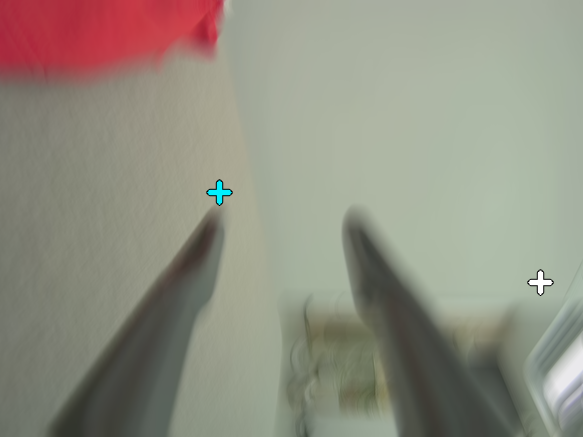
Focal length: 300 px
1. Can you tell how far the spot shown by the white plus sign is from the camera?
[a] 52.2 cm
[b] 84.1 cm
b
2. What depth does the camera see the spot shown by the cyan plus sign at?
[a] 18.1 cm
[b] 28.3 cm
b
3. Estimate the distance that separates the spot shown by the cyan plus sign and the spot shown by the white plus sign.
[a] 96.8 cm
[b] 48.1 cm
a
